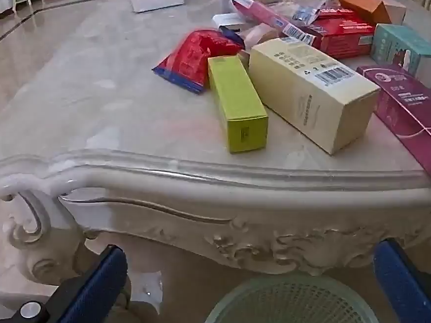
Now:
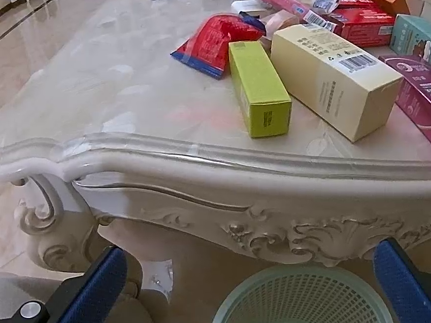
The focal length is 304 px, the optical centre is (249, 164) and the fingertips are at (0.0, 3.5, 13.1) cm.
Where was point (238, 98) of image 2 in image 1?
[217, 112]
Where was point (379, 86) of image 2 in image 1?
[354, 99]
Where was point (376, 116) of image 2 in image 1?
[352, 128]
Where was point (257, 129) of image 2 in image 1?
[235, 145]
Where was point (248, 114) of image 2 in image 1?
[226, 130]
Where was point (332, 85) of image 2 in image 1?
[308, 99]
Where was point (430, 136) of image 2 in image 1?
[408, 145]
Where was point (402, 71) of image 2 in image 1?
[379, 82]
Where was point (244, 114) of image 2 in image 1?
[223, 129]
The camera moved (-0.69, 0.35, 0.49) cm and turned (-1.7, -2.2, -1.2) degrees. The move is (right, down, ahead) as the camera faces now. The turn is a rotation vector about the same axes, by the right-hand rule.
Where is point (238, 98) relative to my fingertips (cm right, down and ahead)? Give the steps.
Same point in image 1: (217, 112)
Lens distortion: small
With the camera's turn undone = (217, 112) rotated by (1.7, 2.2, 1.2) degrees = (230, 102)
Disparity in x = 230 - 238 = -8 px, too small to triangulate
Depth by eye ≈ 23.9 cm
Right of the camera = (x - centre x) · depth / focal length = (238 - 249) · 23.9 / 304 = -0.9 cm
Down from the camera = (y - centre y) · depth / focal length = (98 - 164) · 23.9 / 304 = -5.2 cm
From the fingertips = (right, down, depth) - fingertips = (-0.9, -5.2, 23.9) - (0.0, 3.5, 13.1) = (-0.9, -8.7, 10.8) cm
Between the fingers? no
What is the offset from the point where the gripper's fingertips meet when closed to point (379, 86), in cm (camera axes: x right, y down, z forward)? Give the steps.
Same point in image 1: (354, 99)
Lens distortion: too large to triangulate
Depth by eye ≈ 18.2 cm
Right of the camera ≈ 8.5 cm
Down from the camera ≈ -5.1 cm
From the fingertips = (right, down, depth) - fingertips = (8.5, -5.1, 18.2) - (0.0, 3.5, 13.1) = (8.5, -8.6, 5.1) cm
Between the fingers? no
